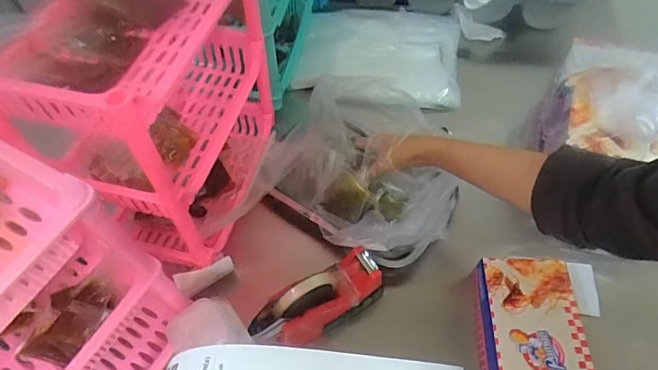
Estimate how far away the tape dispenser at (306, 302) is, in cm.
58.9
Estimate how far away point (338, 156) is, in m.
0.656
